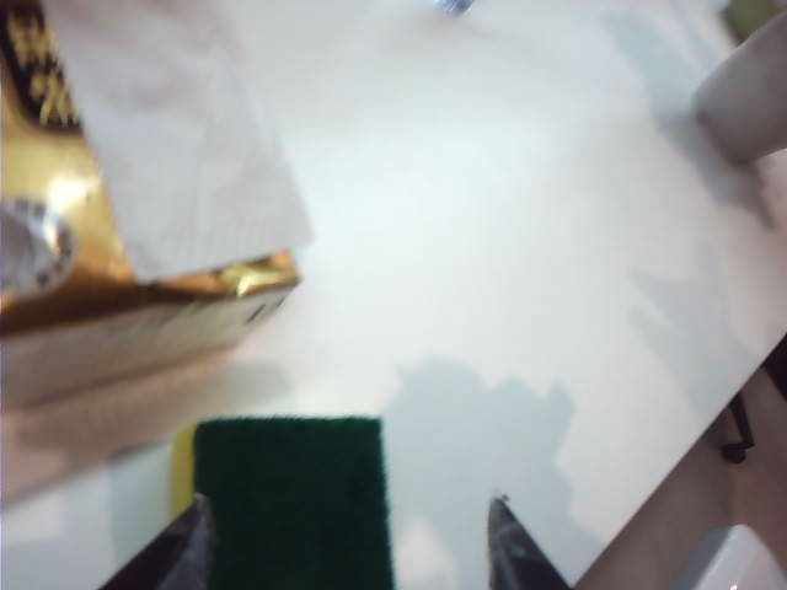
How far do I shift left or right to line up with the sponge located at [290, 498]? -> 27 millimeters to the left
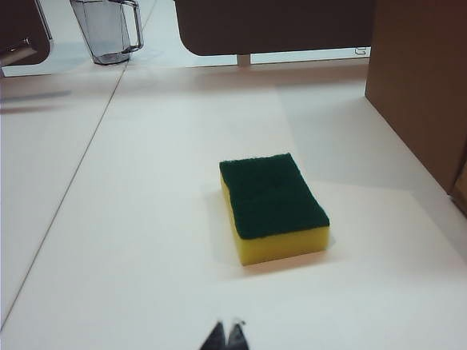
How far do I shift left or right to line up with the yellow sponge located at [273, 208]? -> 16 millimeters to the right
